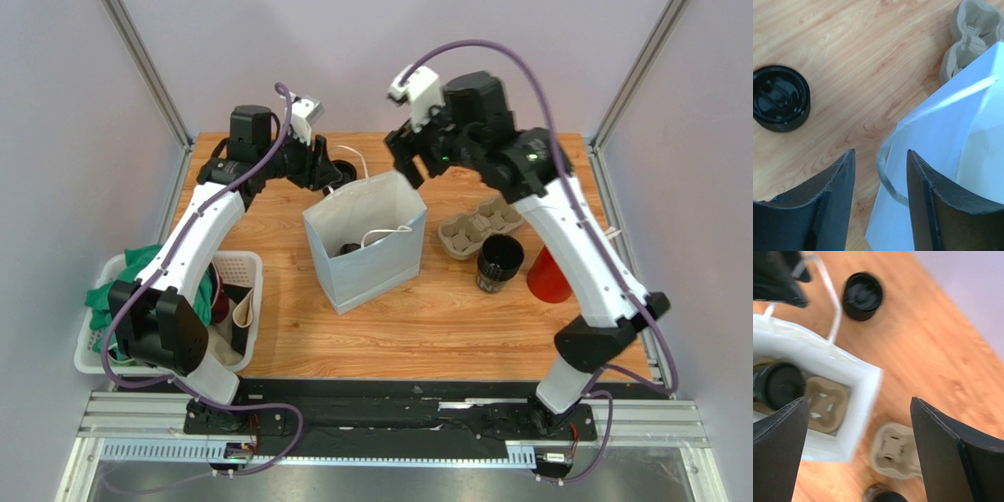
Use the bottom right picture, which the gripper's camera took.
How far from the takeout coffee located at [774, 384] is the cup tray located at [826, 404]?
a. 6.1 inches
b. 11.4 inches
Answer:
a. 6.1 inches
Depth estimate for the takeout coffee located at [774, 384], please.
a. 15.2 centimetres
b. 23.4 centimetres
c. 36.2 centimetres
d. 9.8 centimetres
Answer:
c. 36.2 centimetres
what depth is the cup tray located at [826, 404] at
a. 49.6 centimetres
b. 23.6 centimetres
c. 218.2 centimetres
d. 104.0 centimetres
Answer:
a. 49.6 centimetres
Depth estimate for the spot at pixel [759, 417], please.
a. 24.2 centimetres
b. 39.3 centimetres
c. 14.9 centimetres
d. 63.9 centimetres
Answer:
b. 39.3 centimetres
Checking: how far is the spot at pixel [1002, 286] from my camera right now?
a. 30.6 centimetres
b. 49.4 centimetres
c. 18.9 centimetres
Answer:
b. 49.4 centimetres
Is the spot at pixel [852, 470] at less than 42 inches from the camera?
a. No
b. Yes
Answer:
b. Yes
